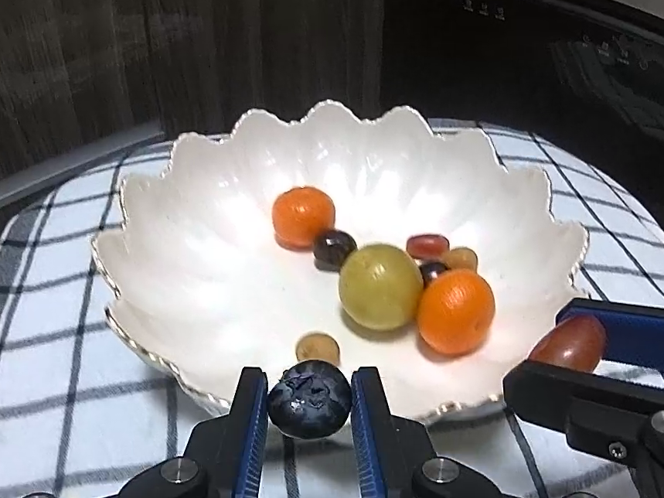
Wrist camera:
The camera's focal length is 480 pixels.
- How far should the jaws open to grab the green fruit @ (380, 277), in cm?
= 4.4
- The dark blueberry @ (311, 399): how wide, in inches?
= 0.8
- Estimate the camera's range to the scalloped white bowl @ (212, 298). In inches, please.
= 11.6
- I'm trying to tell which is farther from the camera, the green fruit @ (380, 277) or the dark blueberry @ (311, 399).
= green fruit
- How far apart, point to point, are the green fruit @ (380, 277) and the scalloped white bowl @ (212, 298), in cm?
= 11.0
